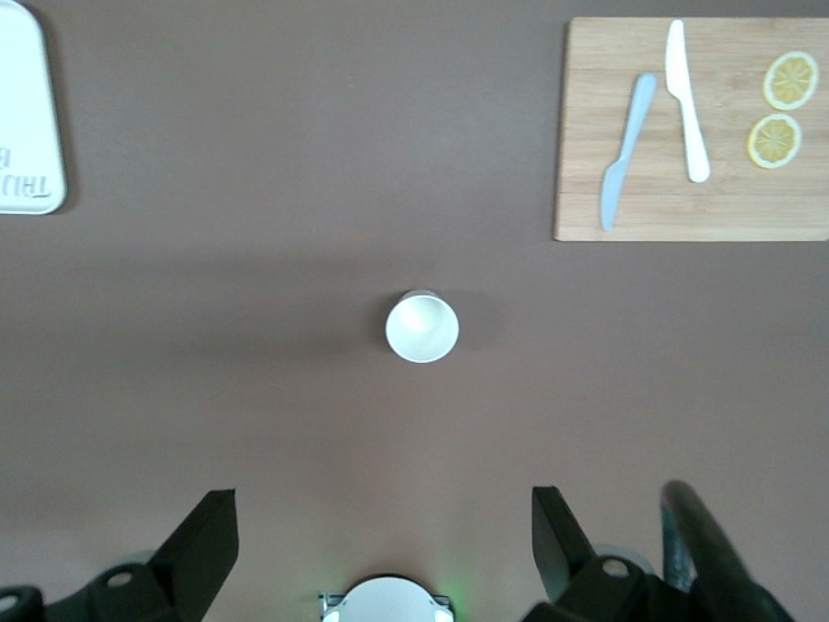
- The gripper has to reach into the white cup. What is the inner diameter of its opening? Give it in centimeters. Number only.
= 6.8
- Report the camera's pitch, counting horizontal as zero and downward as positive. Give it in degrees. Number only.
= 76
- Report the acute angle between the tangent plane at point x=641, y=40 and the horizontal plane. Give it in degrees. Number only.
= 1
